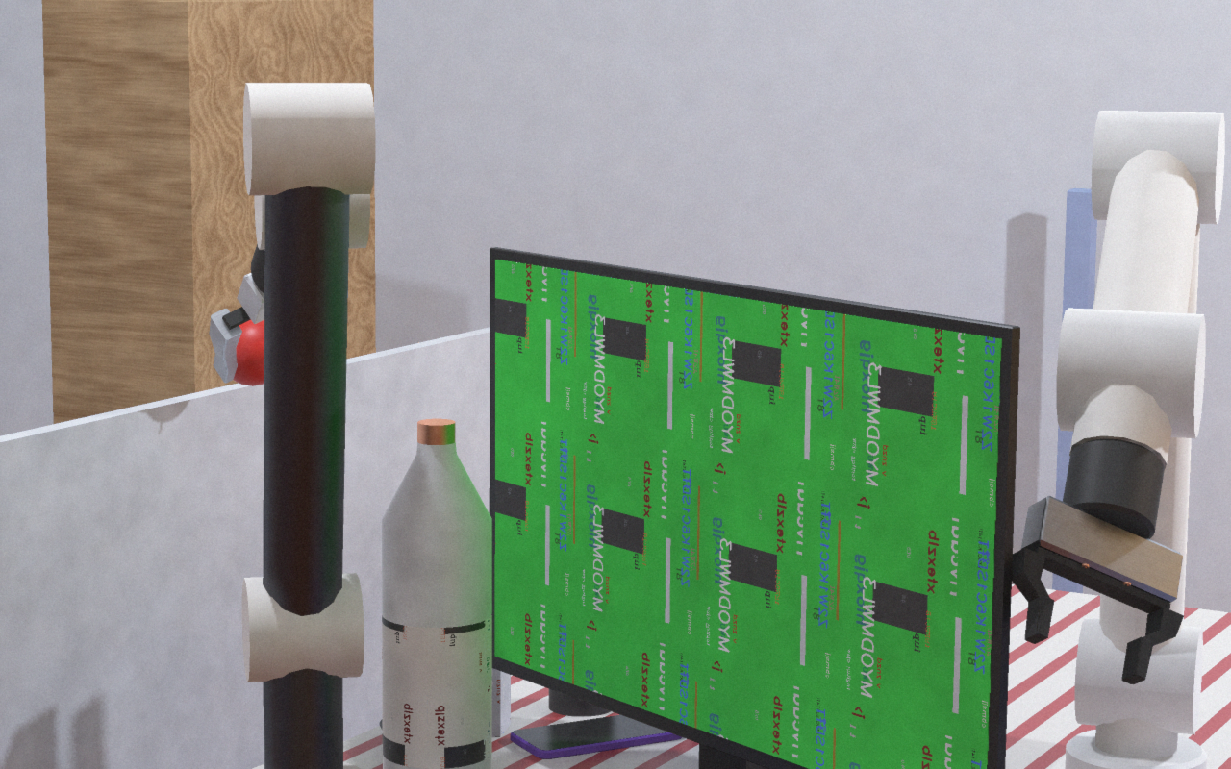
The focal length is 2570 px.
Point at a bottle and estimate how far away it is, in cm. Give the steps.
Position in the image: (437, 613)
Edge pixels: (382, 594), (491, 594)
Apparent size = 491 - 382 = 109 px
True size ≈ 8.6 cm
Depth = focal length * true size / apparent size = 2570 * 8.6 / 109 = 202.8 cm
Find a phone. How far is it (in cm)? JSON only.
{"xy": [588, 736], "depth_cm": 222.4}
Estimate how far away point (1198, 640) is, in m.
2.079
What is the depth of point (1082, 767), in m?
2.094
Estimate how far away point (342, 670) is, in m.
1.985
